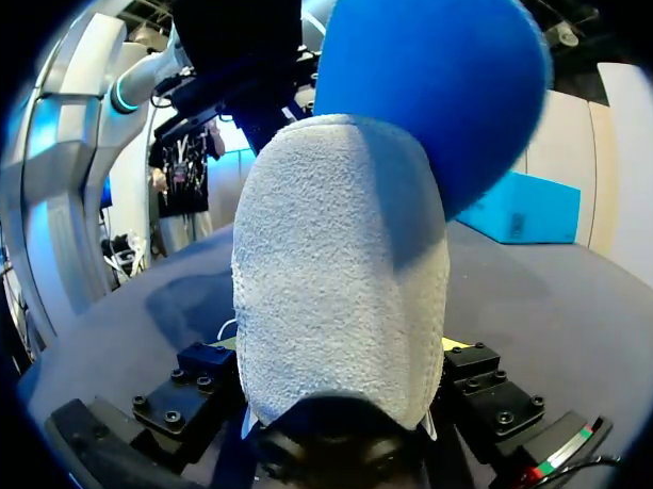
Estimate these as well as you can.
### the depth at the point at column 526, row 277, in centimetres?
20.4cm.

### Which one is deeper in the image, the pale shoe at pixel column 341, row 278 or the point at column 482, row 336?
The point at column 482, row 336.

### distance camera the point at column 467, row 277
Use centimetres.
22.8cm.

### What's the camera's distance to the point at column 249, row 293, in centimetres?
6.2cm.

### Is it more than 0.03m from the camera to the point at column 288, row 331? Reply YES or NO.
YES.

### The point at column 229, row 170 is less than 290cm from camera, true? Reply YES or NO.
YES.

